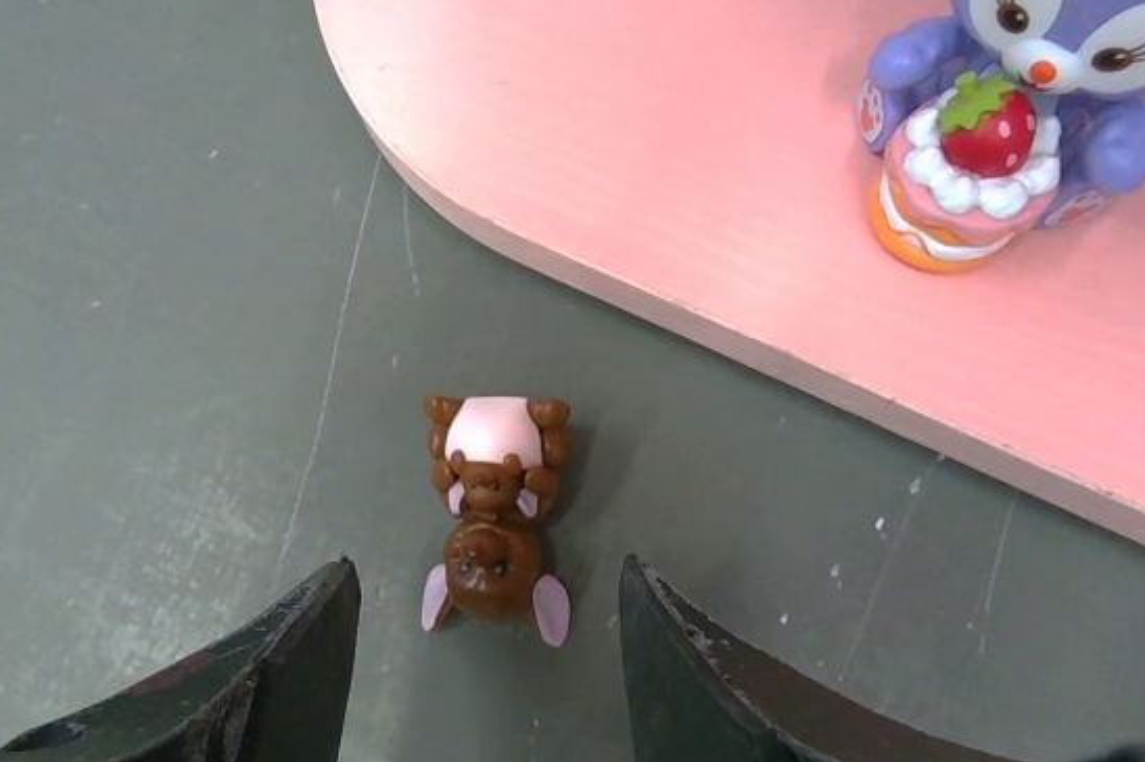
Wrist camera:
[request] Is the purple-blue bunny seen at (1083,34) nearer to the camera than the brown figurine seen at (498,447), or the other way round?
[reply] The purple-blue bunny.
[request] What would you say the width of the brown figurine seen at (498,447) is?
[reply] 2.6 cm.
